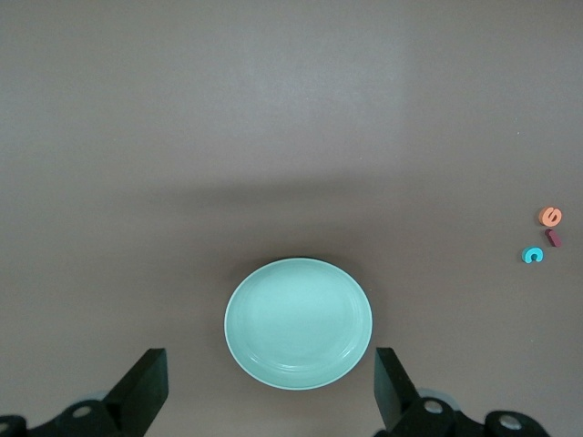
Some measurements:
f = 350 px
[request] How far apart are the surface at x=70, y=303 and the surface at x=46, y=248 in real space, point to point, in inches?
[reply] Around 3.3 inches.
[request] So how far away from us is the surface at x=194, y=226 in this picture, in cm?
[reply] Close to 46.1 centimeters.
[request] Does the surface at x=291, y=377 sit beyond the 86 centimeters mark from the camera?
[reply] no
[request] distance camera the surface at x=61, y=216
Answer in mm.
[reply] About 454 millimeters.
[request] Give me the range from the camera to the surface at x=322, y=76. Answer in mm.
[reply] About 419 millimeters from the camera.
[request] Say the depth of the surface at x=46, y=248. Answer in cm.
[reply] Its depth is about 46.3 centimeters.
